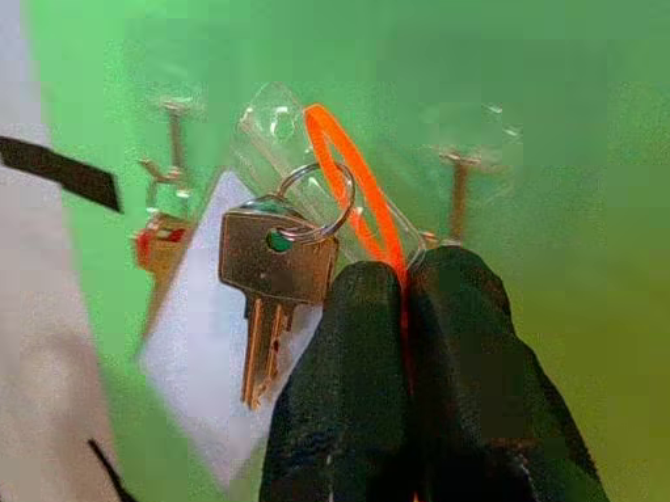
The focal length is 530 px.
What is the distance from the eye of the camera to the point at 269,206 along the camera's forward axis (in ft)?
0.409

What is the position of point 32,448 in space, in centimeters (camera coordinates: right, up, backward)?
(-25.2, -16.4, -46.3)

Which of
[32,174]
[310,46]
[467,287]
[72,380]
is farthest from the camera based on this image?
[72,380]

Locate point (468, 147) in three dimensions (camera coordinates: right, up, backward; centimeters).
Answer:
(3.3, 2.6, -13.1)

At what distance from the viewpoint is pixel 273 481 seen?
0.205 ft

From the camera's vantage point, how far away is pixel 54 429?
41.2 cm

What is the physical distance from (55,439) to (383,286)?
41.9cm

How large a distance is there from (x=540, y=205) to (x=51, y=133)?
0.778 feet

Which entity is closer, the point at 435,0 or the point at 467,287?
the point at 467,287

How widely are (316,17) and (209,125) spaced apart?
2.38 inches

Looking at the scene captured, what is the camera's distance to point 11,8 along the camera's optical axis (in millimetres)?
246

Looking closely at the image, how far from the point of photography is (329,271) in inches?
4.70

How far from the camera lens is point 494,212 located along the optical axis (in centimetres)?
13.2

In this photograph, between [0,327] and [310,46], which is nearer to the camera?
[310,46]

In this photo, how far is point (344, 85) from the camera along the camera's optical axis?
14.6cm

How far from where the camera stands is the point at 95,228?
267 millimetres

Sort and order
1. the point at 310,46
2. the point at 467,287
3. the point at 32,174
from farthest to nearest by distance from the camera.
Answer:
the point at 32,174, the point at 310,46, the point at 467,287

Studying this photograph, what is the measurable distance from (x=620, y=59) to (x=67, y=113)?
0.231 metres

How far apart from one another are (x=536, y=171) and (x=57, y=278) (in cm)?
28.6

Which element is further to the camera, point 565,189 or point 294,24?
point 294,24

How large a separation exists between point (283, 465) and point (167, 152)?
167mm

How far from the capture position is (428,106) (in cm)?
13.3

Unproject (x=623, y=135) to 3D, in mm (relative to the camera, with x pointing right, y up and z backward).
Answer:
(62, 25, -110)
